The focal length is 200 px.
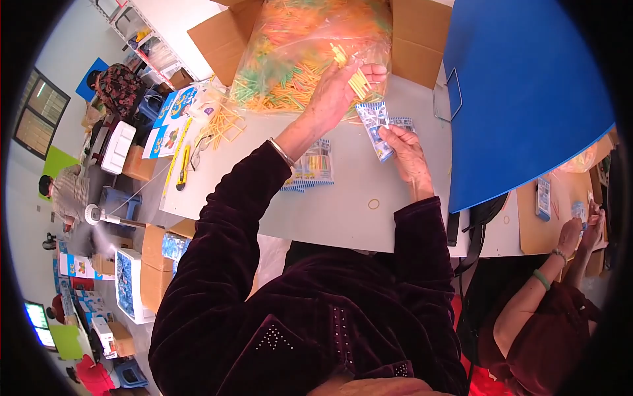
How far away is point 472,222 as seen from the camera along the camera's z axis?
327mm

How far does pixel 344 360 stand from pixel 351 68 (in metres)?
0.355

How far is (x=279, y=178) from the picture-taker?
34.0cm

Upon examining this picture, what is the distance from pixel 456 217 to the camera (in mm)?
341

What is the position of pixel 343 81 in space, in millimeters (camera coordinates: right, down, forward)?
(38, -159, 245)

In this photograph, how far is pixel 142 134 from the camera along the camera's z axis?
5.551 feet

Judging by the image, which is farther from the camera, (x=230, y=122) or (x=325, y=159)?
(x=230, y=122)

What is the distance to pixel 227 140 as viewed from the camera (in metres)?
0.507

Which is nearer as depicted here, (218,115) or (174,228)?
(218,115)

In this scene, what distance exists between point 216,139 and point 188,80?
5.984 ft

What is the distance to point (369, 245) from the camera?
1.247ft

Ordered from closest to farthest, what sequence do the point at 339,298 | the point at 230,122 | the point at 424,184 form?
the point at 339,298, the point at 424,184, the point at 230,122

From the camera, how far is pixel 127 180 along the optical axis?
164.0cm

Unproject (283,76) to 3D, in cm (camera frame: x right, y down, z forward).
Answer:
(-8.5, -32.0, 46.6)

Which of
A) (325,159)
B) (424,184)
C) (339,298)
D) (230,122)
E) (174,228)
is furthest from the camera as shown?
(174,228)

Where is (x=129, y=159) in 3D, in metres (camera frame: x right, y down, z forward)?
(-1.674, -0.335, 1.206)

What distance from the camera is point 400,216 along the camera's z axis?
342 mm

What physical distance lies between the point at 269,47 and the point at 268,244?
0.950 m

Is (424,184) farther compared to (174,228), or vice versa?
(174,228)

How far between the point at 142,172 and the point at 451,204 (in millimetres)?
2198

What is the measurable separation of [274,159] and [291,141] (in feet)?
0.194

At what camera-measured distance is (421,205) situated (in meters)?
0.319

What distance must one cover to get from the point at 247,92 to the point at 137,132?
92.99 inches
